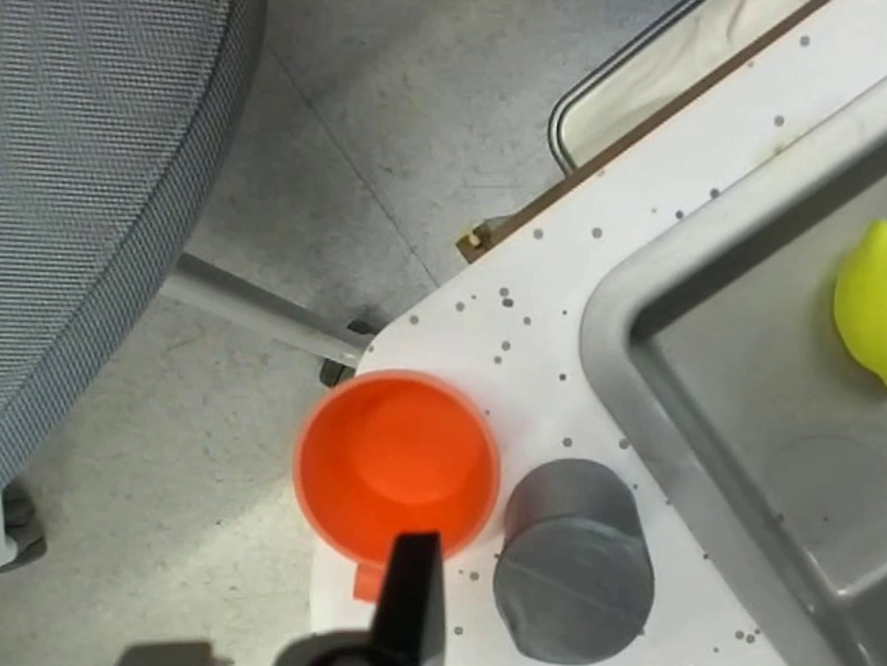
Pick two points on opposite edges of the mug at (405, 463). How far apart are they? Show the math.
Actual size ≈ 6.3 cm
Edges: (310, 523), (479, 418)
Size in the image = √((479 - 310)² + (523 - 418)²) = 199 px
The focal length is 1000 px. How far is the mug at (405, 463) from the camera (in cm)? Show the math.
Depth = focal length × actual size / size in the image = 1000 × 6.3 / 199 = 31.7 cm
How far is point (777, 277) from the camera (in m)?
0.37
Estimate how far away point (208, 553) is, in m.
0.91
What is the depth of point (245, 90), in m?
0.42
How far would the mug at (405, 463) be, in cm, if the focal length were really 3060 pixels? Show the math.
Depth = focal length × actual size / size in the image = 3060 × 6.3 / 199 = 96.9 cm
